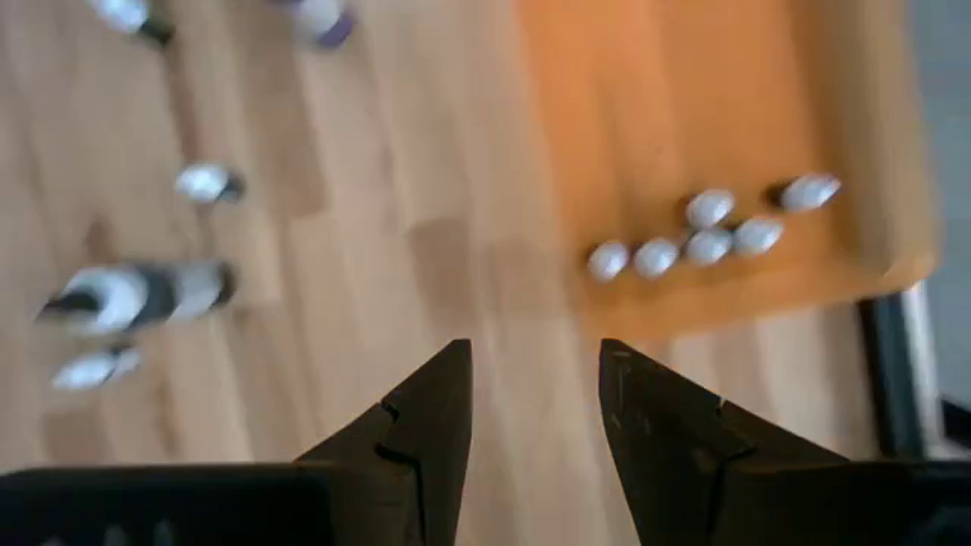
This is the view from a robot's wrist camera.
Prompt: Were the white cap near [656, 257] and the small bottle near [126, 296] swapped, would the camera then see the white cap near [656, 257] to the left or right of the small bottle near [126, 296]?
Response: left

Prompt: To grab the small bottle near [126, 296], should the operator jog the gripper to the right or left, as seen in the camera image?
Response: left

